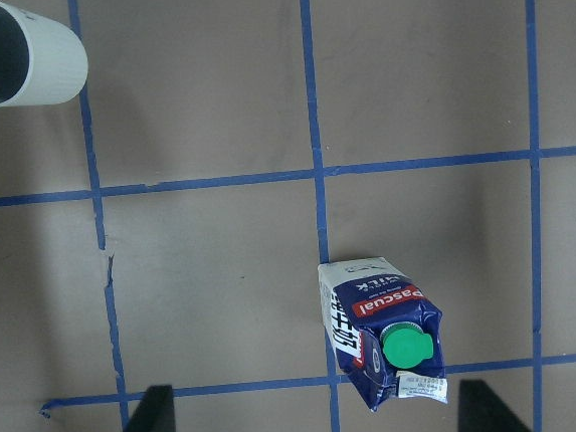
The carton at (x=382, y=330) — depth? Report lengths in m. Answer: 0.347 meters
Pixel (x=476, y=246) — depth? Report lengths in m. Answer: 0.529 meters
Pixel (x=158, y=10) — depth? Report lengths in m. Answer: 0.492 meters
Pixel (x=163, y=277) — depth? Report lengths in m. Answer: 0.525 meters
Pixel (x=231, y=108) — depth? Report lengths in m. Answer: 0.505 meters
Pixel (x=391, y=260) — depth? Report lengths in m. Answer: 0.529 meters
